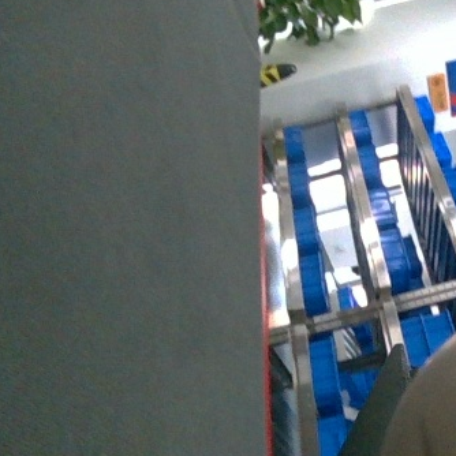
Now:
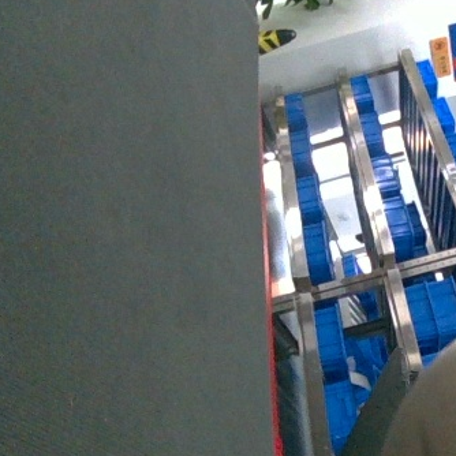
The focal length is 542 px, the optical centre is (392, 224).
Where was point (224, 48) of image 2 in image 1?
[227, 85]
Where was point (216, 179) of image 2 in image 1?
[216, 213]
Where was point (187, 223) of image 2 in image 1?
[188, 256]
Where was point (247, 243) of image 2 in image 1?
[246, 276]
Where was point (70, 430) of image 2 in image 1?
out of view
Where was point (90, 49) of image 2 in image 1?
[100, 88]
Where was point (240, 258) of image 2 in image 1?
[239, 291]
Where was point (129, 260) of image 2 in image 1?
[130, 293]
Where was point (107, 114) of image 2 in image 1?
[114, 150]
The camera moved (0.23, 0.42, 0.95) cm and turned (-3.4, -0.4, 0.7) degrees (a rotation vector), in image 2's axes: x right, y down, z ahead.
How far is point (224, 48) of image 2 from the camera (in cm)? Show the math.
Match in image 1: (227, 85)
Lens distortion: small
With the camera's turn undone = (227, 85) rotated by (3.4, 0.4, -0.7) degrees = (226, 53)
Parallax in y = 53 − 48 = 5 px, too small to triangulate
Estimated depth ≈ 95.3 cm
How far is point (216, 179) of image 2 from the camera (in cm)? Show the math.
Match in image 1: (216, 213)
Lens distortion: small
With the camera's turn undone = (216, 213) rotated by (3.4, 0.4, -0.7) degrees = (219, 183)
Parallax in y = 183 − 179 = 4 px, too small to triangulate
Estimated depth ≈ 72.0 cm
